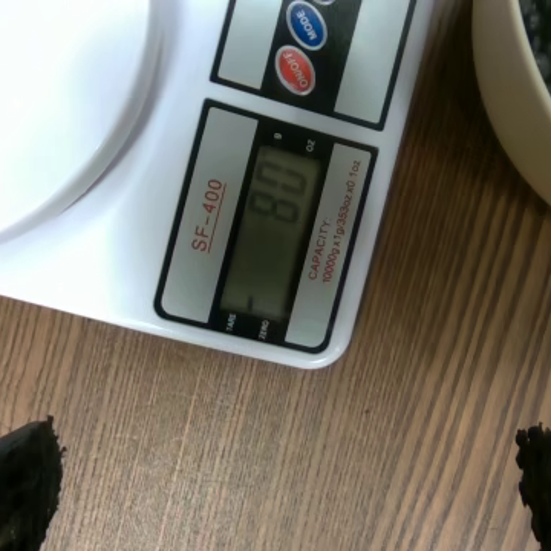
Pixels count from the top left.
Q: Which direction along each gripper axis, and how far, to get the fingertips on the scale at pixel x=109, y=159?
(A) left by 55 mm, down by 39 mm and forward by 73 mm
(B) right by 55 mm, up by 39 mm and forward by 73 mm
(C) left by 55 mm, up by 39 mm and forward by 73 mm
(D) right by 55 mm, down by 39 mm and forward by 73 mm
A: C
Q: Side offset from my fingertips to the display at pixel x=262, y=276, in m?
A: left by 0.012 m
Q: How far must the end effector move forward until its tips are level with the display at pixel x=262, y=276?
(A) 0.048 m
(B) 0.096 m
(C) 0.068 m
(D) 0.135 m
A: C
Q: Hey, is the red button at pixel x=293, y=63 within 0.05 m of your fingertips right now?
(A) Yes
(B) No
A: B
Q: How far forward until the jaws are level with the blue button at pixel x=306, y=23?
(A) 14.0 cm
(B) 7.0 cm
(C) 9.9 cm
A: C
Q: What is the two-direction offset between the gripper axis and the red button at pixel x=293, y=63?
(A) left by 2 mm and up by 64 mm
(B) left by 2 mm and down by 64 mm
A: A
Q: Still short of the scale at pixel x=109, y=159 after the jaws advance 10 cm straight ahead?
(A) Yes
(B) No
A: B
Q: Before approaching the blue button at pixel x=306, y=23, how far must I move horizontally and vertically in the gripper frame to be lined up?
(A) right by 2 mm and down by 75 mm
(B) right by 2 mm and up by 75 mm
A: B
